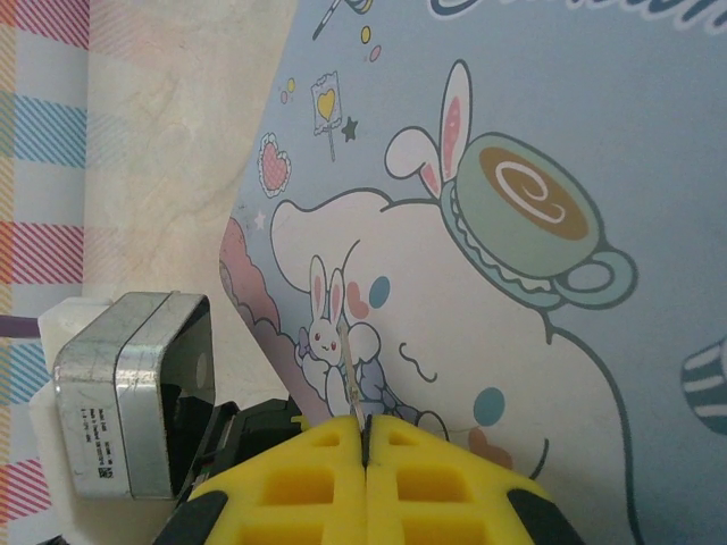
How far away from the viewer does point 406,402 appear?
3.86 inches

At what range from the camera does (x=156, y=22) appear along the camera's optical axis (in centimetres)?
41.9

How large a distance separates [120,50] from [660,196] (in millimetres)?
590

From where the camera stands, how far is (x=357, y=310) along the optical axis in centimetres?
10.9

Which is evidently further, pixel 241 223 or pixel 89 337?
pixel 241 223

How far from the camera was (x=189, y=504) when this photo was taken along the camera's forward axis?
6.2 cm

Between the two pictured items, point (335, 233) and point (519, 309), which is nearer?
point (519, 309)

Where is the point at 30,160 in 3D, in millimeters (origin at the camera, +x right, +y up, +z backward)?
(-465, 161, -626)

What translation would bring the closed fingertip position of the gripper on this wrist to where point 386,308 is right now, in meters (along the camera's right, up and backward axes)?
(0.005, 0.027, -0.009)

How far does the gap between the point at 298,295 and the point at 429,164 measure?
0.186 ft

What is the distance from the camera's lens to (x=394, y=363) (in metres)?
0.101

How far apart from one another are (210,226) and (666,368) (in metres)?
0.315

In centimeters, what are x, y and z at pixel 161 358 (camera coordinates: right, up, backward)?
(-4.5, -1.9, -10.2)

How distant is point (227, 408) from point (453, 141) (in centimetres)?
14.7

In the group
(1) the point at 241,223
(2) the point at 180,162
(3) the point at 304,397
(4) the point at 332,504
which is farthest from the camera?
(2) the point at 180,162

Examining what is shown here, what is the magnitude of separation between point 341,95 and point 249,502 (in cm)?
9.2

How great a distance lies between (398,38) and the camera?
0.319ft

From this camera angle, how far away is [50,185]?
64.5 cm

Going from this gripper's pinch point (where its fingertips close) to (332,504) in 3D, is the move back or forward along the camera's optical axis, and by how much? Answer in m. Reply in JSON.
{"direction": "back", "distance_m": 0.031}

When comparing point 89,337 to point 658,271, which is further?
point 89,337

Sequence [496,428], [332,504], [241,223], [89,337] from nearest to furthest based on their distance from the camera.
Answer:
[332,504]
[496,428]
[89,337]
[241,223]

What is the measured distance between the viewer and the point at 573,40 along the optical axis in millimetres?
71

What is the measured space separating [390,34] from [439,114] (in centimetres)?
2.5

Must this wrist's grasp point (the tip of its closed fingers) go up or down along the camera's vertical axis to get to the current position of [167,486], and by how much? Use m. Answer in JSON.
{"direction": "down", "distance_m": 0.018}

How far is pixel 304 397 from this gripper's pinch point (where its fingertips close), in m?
0.039

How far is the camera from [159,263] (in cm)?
41.1

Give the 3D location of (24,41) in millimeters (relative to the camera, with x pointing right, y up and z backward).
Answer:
(-461, 321, -611)
